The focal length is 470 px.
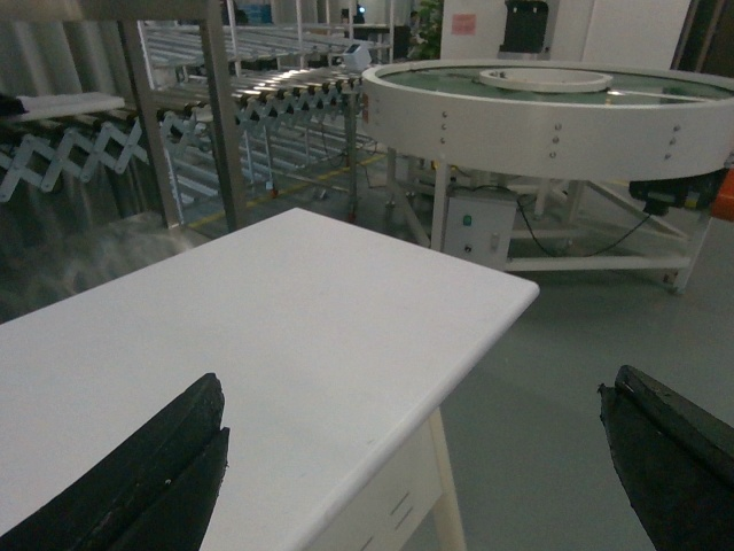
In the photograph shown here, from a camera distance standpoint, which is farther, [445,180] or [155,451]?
[445,180]

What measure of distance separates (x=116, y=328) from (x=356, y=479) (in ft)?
1.220

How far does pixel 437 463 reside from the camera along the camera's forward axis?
2.624 feet

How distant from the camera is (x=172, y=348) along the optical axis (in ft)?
1.754

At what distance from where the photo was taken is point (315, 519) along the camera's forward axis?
13.71 inches

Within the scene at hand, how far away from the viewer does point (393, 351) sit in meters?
0.524

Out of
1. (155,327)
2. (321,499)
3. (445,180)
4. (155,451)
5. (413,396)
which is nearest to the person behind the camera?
(155,451)

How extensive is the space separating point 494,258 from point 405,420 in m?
1.464

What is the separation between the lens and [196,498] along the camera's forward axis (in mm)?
89

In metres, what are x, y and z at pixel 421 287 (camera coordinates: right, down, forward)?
(0.062, 0.001, 0.646)

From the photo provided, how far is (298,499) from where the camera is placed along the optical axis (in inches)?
14.22

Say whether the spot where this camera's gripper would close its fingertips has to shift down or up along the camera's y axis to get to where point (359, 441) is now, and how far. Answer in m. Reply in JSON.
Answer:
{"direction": "down", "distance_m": 0.115}

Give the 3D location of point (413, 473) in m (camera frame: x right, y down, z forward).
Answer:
(0.059, 0.299, 0.738)

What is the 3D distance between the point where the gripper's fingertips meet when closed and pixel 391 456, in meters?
0.335

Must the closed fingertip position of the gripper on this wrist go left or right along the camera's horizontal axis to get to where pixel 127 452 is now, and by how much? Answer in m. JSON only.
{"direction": "left", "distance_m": 0.050}

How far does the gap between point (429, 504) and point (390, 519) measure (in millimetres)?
126

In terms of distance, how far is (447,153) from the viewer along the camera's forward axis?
64.90 inches

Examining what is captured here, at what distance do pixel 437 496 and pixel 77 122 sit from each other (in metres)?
1.341

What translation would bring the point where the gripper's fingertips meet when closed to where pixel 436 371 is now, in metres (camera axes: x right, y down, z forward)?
(0.055, 0.068, 0.394)

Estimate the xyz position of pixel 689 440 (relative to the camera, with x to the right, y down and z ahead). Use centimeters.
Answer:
(5.4, 2.7, 7.9)

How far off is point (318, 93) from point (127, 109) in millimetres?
802

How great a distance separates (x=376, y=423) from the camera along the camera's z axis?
43.0 centimetres

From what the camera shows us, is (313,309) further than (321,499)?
Yes

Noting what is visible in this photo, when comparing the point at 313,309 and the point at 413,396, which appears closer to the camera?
the point at 413,396

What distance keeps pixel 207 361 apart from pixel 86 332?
17.3 centimetres

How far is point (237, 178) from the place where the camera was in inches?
42.64

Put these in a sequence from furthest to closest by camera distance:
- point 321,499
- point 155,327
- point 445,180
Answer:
point 445,180 → point 155,327 → point 321,499
